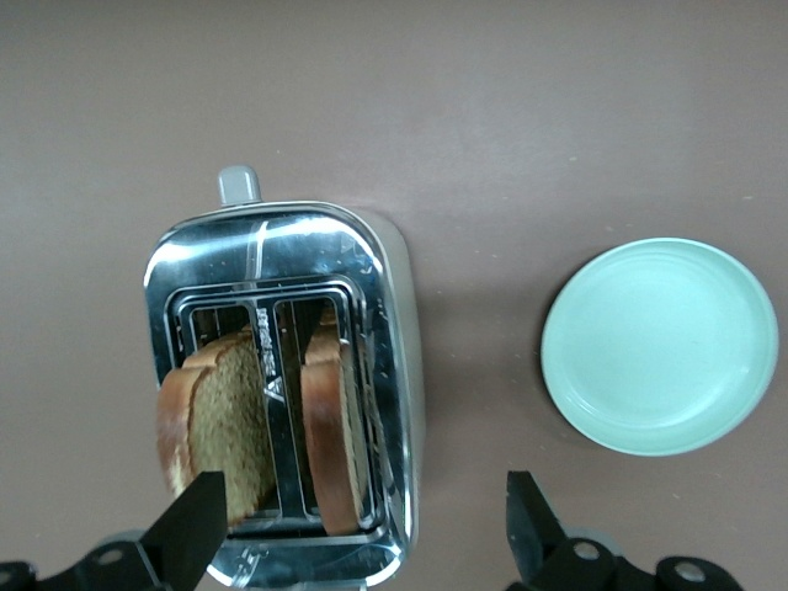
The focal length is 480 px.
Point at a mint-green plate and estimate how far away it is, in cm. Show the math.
Pixel: (660, 337)
Edges: (659, 239), (659, 454)
Span in pixels = 454 - 239 = 215 px
Actual span ≈ 19.9 cm
Distance = focal length · actual span / span in pixels = 480 · 19.9 / 215 = 44.4 cm
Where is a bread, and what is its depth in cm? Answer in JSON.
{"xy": [333, 419], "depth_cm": 24.1}
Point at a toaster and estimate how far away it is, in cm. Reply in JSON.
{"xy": [253, 264], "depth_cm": 27.3}
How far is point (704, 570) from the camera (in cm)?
9.3
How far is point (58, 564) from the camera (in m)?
0.538
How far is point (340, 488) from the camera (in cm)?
24.6
